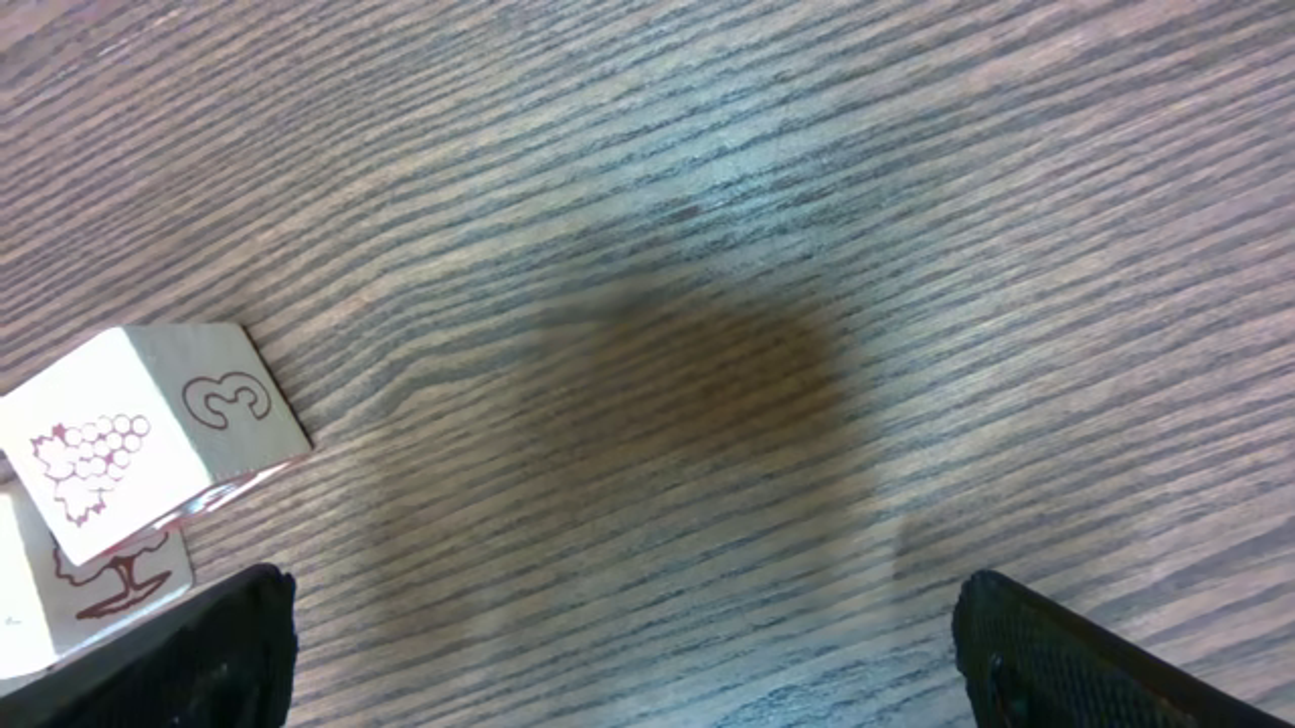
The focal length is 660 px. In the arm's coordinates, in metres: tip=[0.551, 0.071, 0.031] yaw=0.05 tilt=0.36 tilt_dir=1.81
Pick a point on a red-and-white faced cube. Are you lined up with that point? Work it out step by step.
Red-and-white faced cube: pixel (150, 425)
Spot straight below the gripper: (654, 525)
Offset right in the image: about -0.082 m
Offset up in the image: about 0.023 m
Image right, in the arm's axes = (cos(yaw), sin(yaw)) = (cos(0.05), sin(0.05)) = (0.999, 0.050)
Image up, in the arm's axes = (-sin(yaw), cos(yaw)) = (-0.050, 0.999)
Move = offset right * image right + offset up * image up = -0.082 * (0.999, 0.050) + 0.023 * (-0.050, 0.999) = (-0.083, 0.019) m
Goal = tip + move = (0.551, 0.071) + (-0.083, 0.019) = (0.468, 0.090) m
Length of the move = sqrt((-0.083)^2 + 0.019^2) = 0.085 m
Lined up (within 0.02 m)? 0.085 >= 0.02, so no
